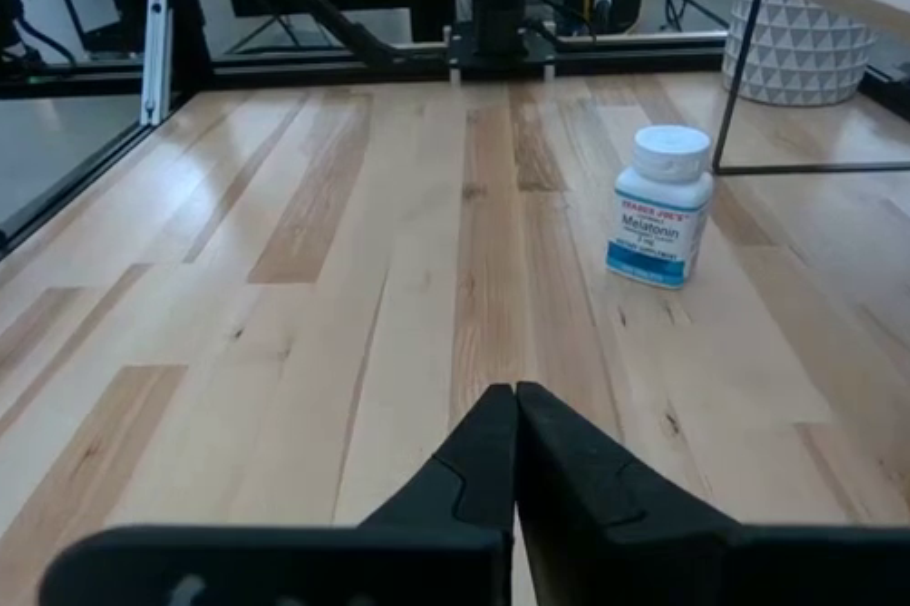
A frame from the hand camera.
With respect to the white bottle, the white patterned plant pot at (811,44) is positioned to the right in the frame.
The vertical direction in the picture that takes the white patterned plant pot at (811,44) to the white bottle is down.
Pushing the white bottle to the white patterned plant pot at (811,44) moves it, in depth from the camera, farther
